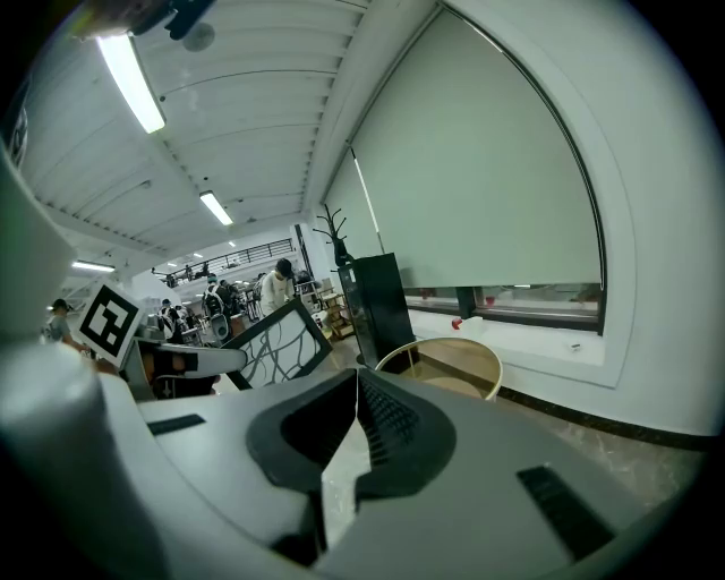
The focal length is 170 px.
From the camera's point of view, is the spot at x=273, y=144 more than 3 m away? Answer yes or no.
no
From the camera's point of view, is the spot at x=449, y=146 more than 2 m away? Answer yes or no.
no
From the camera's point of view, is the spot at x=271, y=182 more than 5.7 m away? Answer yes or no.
no
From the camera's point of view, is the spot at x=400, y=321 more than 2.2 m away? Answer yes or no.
no
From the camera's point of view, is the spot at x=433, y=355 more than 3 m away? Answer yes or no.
no
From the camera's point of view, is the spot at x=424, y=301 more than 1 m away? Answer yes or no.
yes
